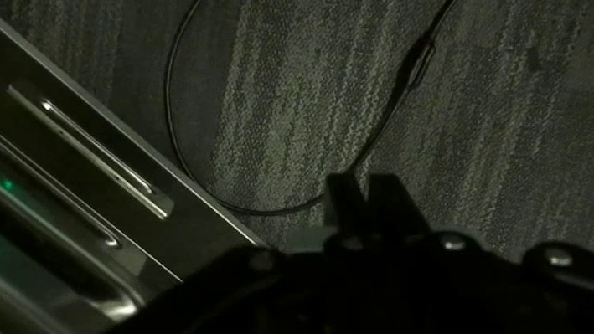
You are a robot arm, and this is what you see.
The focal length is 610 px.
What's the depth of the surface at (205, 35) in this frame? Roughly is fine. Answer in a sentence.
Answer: The z-distance from the camera to the surface at (205, 35) is 0.86 meters.
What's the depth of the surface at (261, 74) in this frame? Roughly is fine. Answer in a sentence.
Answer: The z-distance from the camera to the surface at (261, 74) is 0.87 meters.
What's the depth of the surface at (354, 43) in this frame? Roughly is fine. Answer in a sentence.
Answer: The z-distance from the camera to the surface at (354, 43) is 0.85 meters.
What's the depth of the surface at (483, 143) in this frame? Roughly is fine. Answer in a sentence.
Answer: The z-distance from the camera to the surface at (483, 143) is 0.88 meters.
